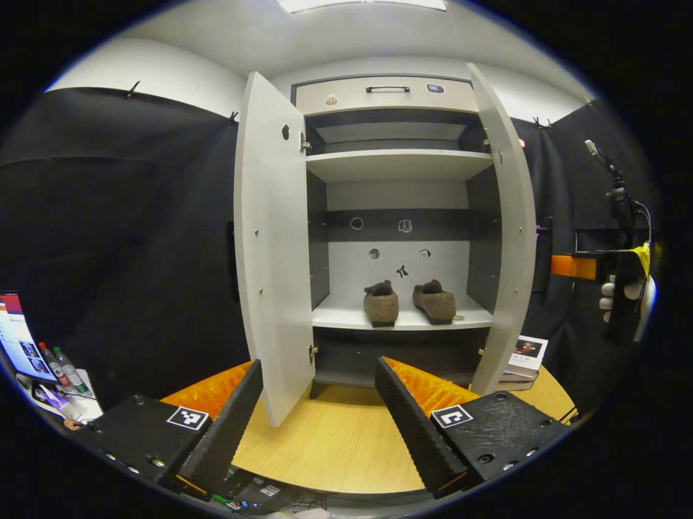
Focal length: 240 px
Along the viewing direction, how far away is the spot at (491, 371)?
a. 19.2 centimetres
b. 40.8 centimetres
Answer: b
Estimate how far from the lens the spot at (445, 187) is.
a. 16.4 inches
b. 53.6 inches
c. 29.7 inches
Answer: c
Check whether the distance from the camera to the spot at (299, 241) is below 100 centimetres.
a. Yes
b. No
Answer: a
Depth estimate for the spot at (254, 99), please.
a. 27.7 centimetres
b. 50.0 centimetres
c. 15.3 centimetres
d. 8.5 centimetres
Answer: a
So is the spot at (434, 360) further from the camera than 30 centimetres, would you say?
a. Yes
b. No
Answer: a
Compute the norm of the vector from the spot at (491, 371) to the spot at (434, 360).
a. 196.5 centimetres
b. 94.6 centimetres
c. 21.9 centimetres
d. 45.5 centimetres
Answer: c
